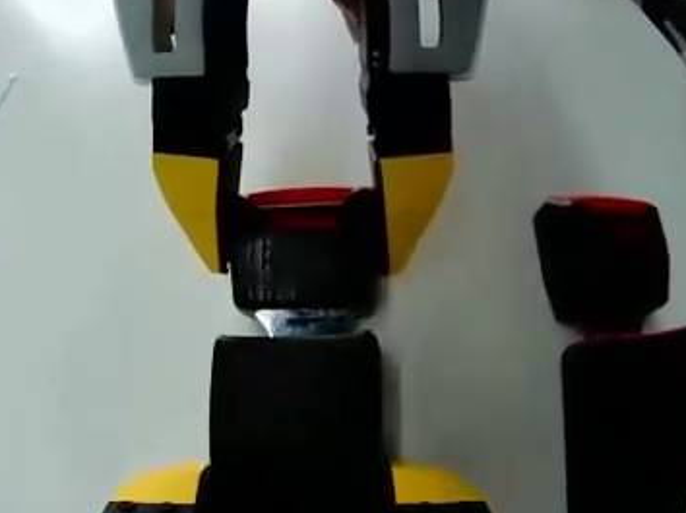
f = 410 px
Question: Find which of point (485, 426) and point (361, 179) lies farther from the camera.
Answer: Point (361, 179)

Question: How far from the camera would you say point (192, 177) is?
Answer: 4.6 inches

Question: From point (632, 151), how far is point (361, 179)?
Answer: 5.8 inches

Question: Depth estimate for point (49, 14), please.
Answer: 12.2 inches

